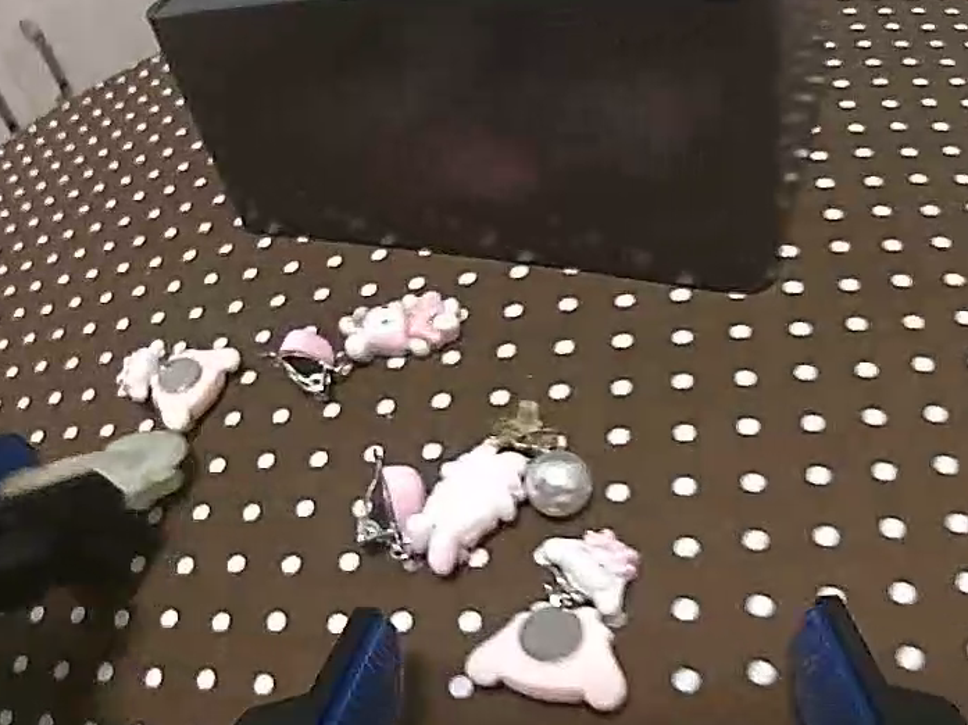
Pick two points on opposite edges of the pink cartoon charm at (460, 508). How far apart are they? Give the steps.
True size ≈ 2.5 cm
Opposite edges: (416, 553), (516, 454)
Size in pixels = √((516 - 416)² + (553 - 454)²) = 141 px
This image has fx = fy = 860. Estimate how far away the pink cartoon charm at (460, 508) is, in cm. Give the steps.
Distance = focal length × true size / size in pixels = 860 × 2.5 / 141 = 15.2 cm
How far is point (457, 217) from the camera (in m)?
0.188
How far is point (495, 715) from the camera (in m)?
0.129
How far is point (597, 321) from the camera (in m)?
0.179
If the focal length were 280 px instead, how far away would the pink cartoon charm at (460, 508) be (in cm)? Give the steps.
Distance = focal length × true size / size in pixels = 280 × 2.5 / 141 = 5.0 cm
